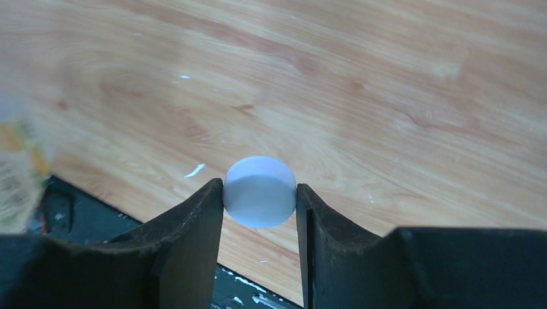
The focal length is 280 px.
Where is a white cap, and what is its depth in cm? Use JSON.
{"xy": [258, 192], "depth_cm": 13.6}
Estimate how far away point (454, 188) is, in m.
0.239
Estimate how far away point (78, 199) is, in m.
0.406
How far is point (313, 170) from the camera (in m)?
0.276
